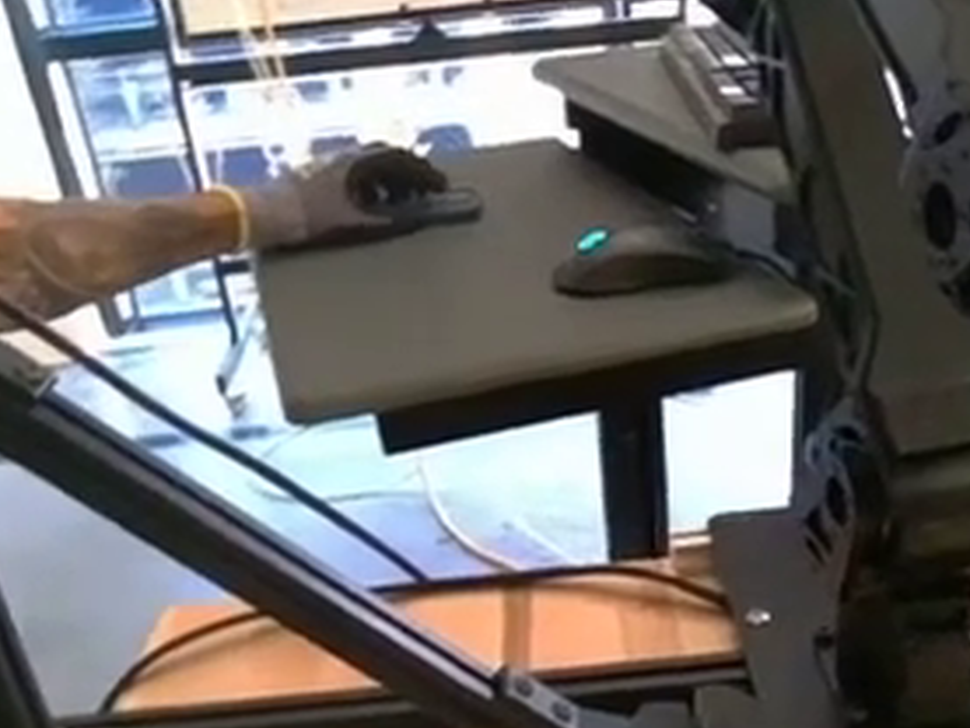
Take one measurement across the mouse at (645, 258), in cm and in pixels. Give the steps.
True size ≈ 12.6 cm
Edges: (553, 266), (731, 252)
Size in pixels = √((731 - 553)² + (266 - 252)²) = 179 px
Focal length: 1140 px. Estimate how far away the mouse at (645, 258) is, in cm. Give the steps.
Distance = focal length × true size / size in pixels = 1140 × 12.6 / 179 = 80.2 cm
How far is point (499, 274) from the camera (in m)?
0.839
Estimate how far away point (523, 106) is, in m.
2.785
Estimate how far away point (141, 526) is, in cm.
37.7
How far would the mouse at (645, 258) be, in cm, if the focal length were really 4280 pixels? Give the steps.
Distance = focal length × true size / size in pixels = 4280 × 12.6 / 179 = 301.3 cm
